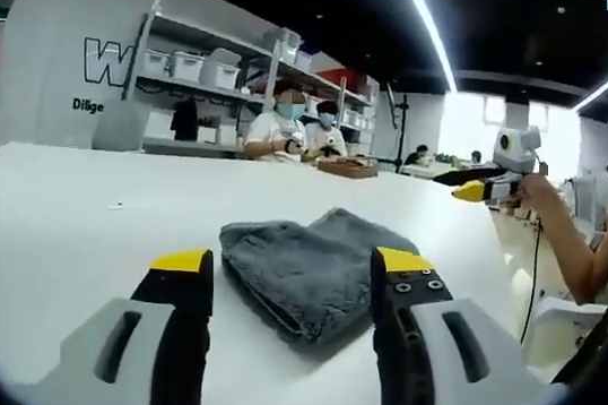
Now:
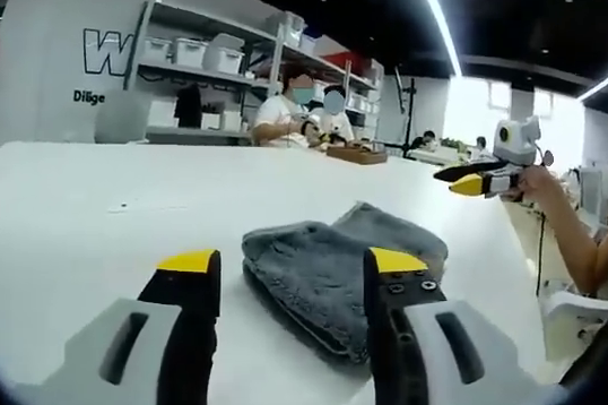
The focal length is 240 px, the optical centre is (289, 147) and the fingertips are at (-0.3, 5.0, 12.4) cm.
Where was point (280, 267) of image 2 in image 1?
[252, 257]
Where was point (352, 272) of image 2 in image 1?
[323, 266]
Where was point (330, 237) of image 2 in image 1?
[300, 234]
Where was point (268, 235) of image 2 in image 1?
[242, 229]
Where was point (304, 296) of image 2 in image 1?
[275, 287]
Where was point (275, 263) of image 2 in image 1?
[247, 253]
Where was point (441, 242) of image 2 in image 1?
[412, 245]
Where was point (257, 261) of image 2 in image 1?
[230, 250]
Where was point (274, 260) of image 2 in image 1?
[246, 251]
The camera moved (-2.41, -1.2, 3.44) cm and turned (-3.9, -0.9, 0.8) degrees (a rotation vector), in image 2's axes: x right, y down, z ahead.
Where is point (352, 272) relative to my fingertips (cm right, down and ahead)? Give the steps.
Match in image 1: (323, 266)
Lens distortion: too large to triangulate
Depth ≈ 19.4 cm
Right of the camera ≈ 5.7 cm
Down from the camera ≈ 11.5 cm
Offset = (right, down, depth) - fingertips = (5.7, 11.5, 19.4) - (-0.3, 5.0, 12.4) = (6.0, 6.5, 7.0) cm
Between the fingers? no
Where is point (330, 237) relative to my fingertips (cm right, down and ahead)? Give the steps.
Match in image 1: (300, 234)
Lens distortion: small
Without the rotation = (300, 234) rotated by (3.9, 0.9, -0.8) degrees = (305, 216)
Shift in x = 305 - 330 = -25 px
Pixels from centre = 305 - 289 = 16 px
Depth = (focal length × move right - pixels from centre × move ahead) / shift = (240 × (-2.41) - 16 × 3.44) / (-25) = (-578.4 - 55.04) / (-25) = -633.44 / (-25) = 25.3 cm
Right of the camera ≈ 4.6 cm
Down from the camera ≈ 10.1 cm
Offset = (right, down, depth) - fingertips = (4.6, 10.1, 25.3) - (-0.3, 5.0, 12.4) = (4.9, 5.1, 12.9) cm
Between the fingers? no
